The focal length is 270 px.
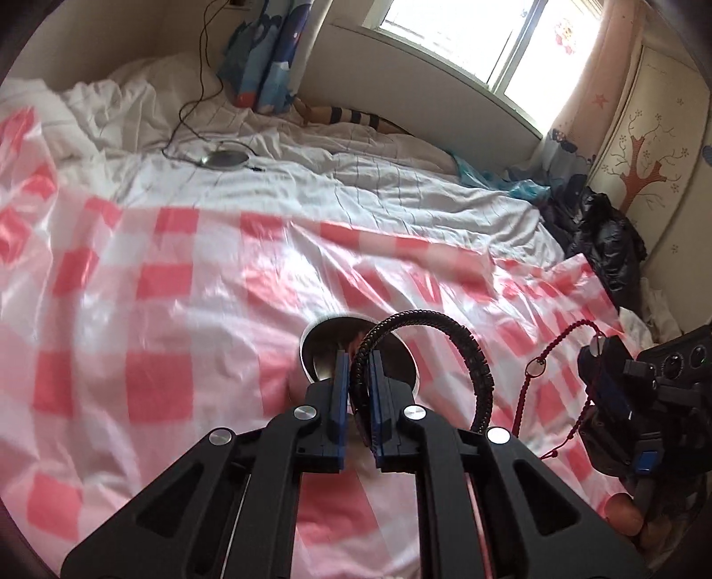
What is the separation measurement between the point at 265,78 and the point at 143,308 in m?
0.735

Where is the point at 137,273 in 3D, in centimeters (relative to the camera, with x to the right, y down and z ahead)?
(-21.8, -1.7, 21.4)

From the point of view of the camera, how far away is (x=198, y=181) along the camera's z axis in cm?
39.5

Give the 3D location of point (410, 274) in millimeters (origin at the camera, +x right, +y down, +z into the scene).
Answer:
(83, -23, 390)

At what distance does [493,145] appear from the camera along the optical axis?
1.044m

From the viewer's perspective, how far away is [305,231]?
1.229ft

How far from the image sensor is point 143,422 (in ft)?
0.463

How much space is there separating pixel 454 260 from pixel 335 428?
426 millimetres

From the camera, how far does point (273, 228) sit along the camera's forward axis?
35.5 cm

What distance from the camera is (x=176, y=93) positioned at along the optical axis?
1.470 ft

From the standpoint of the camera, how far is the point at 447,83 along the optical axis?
0.835 m

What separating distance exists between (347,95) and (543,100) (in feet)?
3.522

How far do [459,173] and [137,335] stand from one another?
1.052m

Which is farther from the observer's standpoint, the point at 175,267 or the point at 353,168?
the point at 353,168

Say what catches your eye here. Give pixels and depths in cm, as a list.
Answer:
- bed (399, 196): 64.4 cm
- red-checked plastic sheet (155, 320): 18.8 cm

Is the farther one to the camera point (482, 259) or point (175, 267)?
point (482, 259)

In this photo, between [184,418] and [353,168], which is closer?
[184,418]

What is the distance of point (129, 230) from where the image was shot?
0.805 ft
